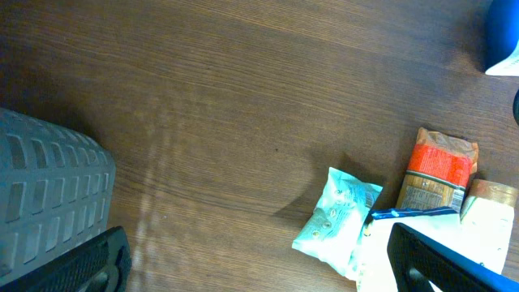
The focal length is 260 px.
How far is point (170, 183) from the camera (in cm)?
36.8
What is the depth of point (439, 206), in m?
0.35
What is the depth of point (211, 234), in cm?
36.8
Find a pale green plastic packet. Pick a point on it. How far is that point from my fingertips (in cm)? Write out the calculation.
Where the fingertips would meet: at (258, 239), depth ≈ 9.5 cm
Pale green plastic packet: at (327, 238), depth ≈ 33.2 cm
Forward = object depth - fingertip depth = 33.2 - 9.5 = 23.7 cm
Right of the fingertips ≈ 8.5 cm
Down from the fingertips ≈ 8.3 cm
Distance = √(forward² + right² + down²) = √(23.7² + 8.5² + 8.3²) = 26.5 cm
